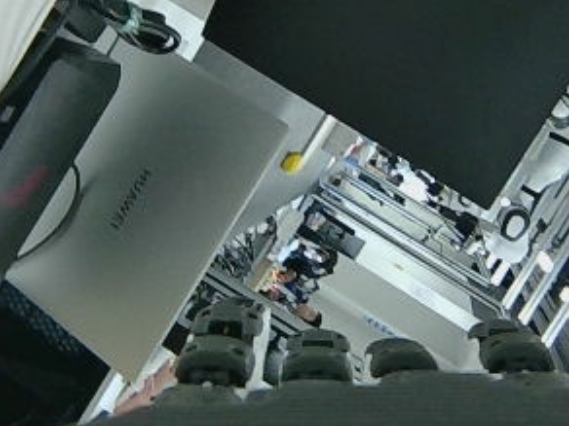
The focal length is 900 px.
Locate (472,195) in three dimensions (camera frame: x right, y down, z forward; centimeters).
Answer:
(16.6, -1.6, 79.6)

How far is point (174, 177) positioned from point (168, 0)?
0.747 feet

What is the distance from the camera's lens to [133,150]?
0.961 metres

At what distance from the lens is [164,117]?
94.8cm

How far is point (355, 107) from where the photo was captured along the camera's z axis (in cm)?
80.4

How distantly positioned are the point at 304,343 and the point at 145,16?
628mm

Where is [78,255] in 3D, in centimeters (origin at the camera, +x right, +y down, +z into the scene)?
(-21.9, 4.5, 98.3)

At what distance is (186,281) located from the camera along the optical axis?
3.048 feet

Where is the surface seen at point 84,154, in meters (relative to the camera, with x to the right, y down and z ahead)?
(-0.214, -0.064, 0.980)

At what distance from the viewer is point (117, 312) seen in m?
0.957

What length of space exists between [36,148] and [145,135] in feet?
0.579

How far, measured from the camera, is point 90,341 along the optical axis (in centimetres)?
96.9

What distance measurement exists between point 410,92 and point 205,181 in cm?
24.9

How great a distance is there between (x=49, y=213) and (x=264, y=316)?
85.1 cm

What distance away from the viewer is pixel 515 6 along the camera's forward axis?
2.423 ft

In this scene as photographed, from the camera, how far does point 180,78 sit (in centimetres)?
94.3

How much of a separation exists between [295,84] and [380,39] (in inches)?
3.59

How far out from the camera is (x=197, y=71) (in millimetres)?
937
